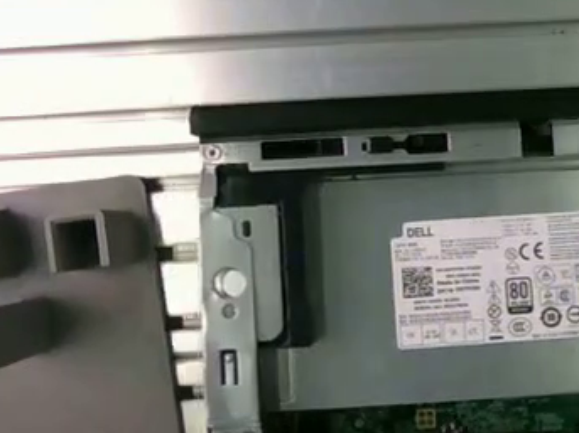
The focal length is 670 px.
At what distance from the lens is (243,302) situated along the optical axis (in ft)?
0.70

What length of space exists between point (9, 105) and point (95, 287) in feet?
0.38

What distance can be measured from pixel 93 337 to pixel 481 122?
0.875ft

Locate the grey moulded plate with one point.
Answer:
(2, 351)

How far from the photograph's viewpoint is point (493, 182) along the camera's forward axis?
0.22 meters

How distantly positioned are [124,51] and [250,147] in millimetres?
209

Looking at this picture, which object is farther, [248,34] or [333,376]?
[248,34]

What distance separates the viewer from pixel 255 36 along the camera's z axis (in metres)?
0.39

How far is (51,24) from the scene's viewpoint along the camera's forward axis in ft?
1.32

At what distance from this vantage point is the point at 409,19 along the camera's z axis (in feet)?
1.24

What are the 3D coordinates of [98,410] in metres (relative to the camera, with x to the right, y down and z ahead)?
(-0.104, 0.108, 0.390)

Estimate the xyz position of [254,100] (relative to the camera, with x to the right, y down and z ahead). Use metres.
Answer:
(-0.019, -0.067, 0.388)

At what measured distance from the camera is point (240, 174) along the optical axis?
220 millimetres

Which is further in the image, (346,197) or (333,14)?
(333,14)

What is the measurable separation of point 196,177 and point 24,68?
118mm

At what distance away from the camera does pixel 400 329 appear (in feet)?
0.73

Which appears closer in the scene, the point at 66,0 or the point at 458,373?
the point at 458,373

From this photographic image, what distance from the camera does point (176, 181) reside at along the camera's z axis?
39.3 centimetres
